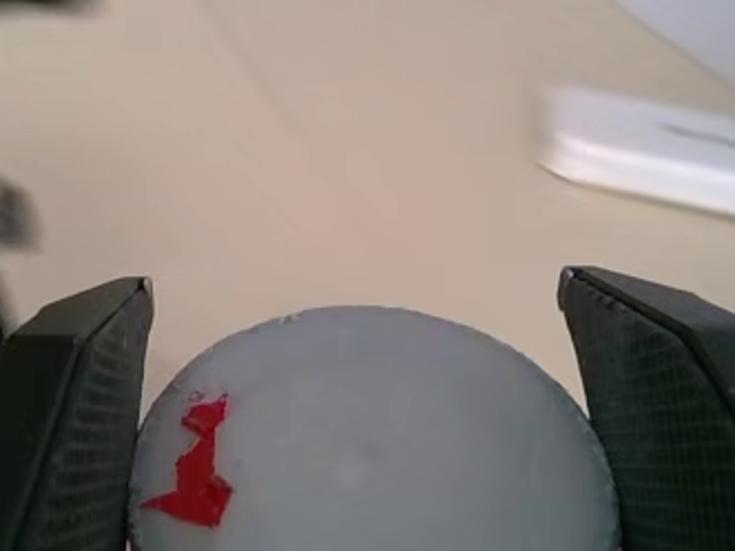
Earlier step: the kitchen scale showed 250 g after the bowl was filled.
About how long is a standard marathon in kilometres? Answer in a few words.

About 42 kilometres

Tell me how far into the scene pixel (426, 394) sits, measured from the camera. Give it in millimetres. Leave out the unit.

92

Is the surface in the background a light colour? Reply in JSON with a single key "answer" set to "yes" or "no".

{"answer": "yes"}

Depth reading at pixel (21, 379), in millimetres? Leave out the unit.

71

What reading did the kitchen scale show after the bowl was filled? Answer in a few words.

250 g

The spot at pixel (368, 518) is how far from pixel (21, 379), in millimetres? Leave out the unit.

33

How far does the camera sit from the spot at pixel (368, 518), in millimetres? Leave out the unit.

80

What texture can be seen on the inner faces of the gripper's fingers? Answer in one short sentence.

They have a fine grid-like, ridged texture.

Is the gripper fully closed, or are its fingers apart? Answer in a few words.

Open, with the fingers apart

